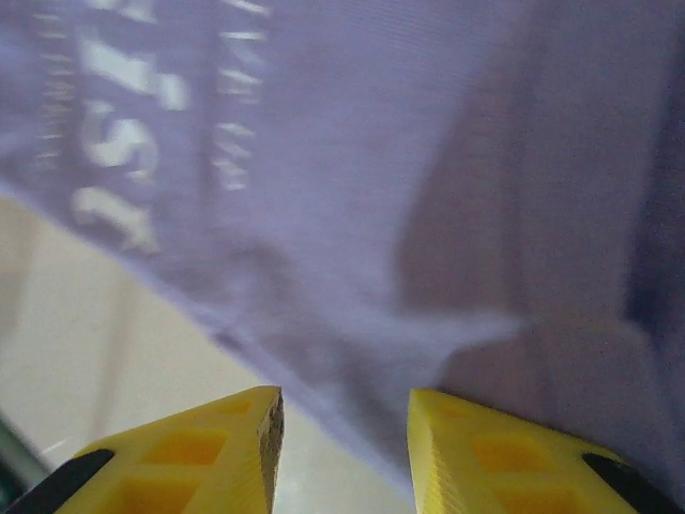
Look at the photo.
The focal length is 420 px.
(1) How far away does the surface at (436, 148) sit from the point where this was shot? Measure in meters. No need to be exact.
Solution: 0.09m
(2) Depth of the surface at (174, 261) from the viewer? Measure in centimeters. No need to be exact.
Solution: 15cm
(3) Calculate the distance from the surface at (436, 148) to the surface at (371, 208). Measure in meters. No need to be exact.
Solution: 0.02m
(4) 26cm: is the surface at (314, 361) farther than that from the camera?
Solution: no
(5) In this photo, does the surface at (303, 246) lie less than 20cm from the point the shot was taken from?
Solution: yes
